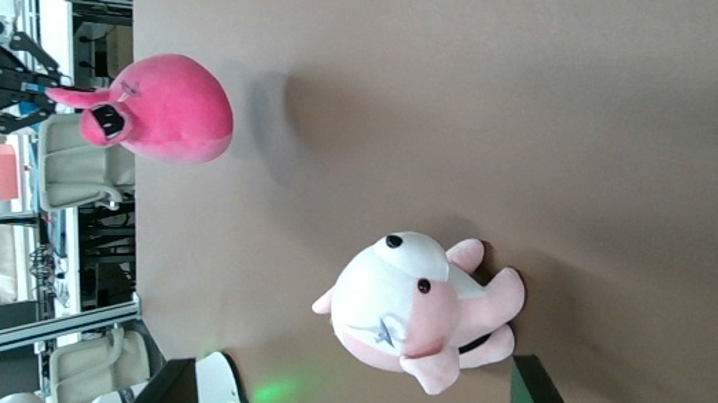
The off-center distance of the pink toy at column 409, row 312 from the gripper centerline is 2.7 cm to the right.
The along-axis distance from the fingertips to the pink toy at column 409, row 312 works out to 22.7 cm.
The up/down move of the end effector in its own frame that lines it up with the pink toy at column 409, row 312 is 7.3 cm down.
